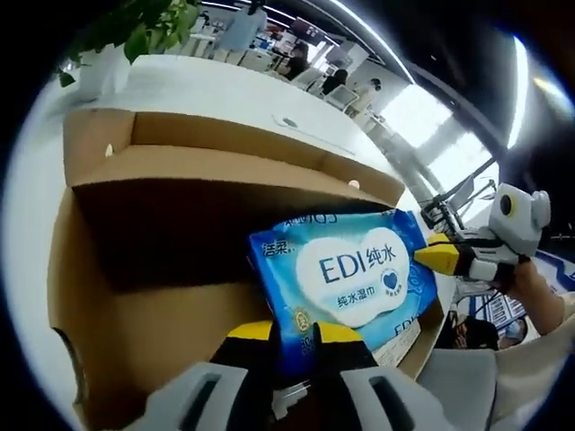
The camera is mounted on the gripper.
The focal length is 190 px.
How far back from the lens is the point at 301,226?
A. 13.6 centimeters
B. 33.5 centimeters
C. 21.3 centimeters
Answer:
A.
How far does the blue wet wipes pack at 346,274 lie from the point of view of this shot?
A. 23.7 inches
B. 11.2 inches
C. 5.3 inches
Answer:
C.
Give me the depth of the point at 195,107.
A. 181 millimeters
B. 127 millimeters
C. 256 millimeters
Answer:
C.
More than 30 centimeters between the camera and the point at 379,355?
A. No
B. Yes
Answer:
A.
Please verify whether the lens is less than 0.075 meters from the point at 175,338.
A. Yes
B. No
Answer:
B.
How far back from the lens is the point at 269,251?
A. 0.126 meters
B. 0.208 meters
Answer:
A.
